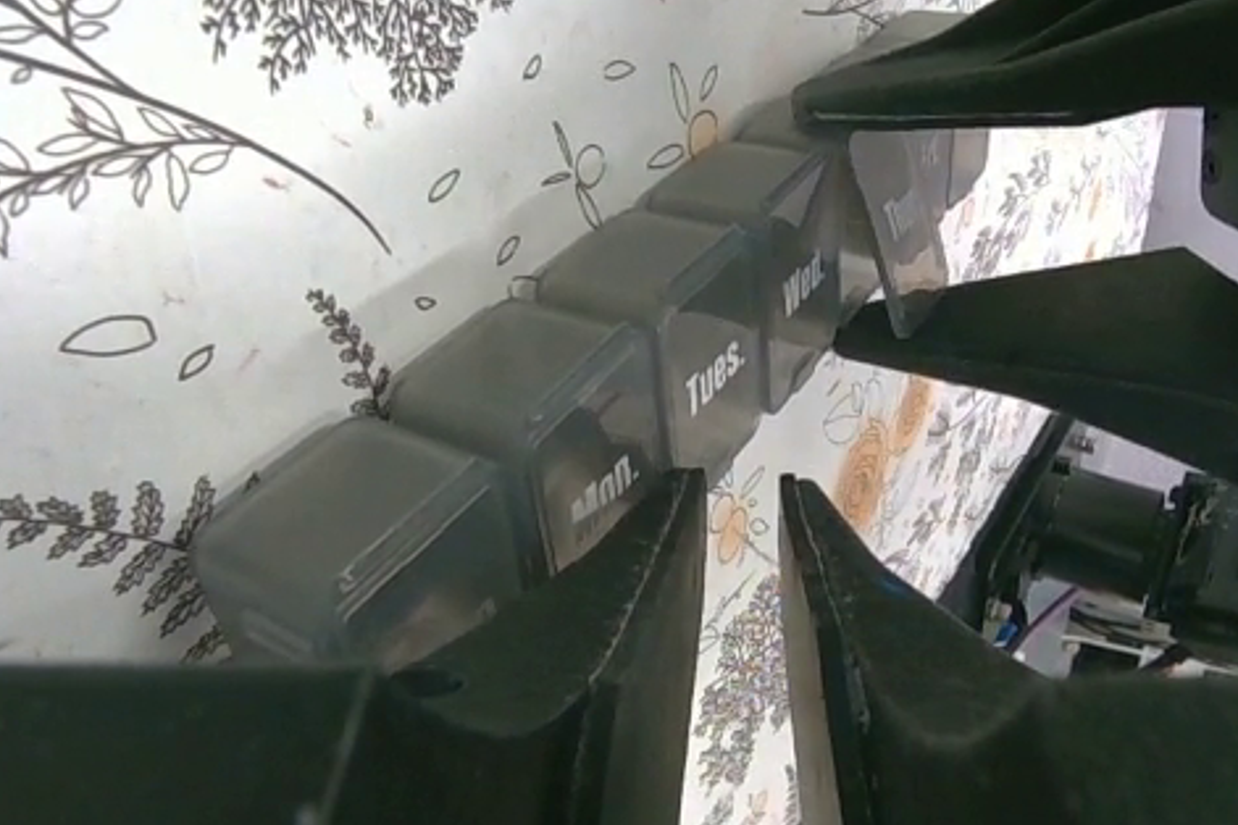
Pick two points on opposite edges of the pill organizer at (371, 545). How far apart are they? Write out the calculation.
True span ~ 3.1 cm
Edge pixels: (220, 619), (500, 479)
Span in pixels = sqrt((500 - 220)**2 + (619 - 479)**2) = 313 px
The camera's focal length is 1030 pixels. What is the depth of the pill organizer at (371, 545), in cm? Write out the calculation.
Depth = focal length * true span / span in pixels = 1030 * 3.1 / 313 = 10.2 cm
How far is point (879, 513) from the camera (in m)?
0.319
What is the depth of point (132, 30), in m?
0.090
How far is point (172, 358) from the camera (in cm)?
10.1
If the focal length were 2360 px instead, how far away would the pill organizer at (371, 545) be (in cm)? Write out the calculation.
Depth = focal length * true span / span in pixels = 2360 * 3.1 / 313 = 23.4 cm
